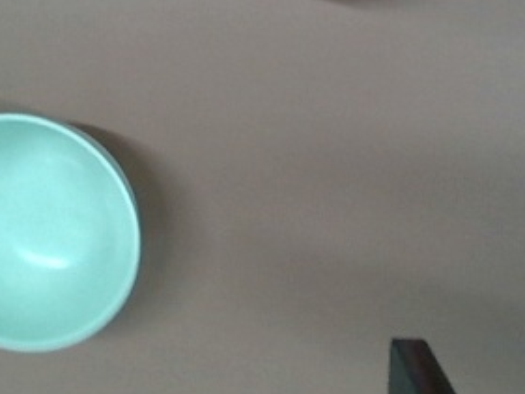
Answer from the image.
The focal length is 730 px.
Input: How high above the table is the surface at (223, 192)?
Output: 0 centimetres.
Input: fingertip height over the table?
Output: 27 centimetres.
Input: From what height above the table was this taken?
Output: 42 centimetres.
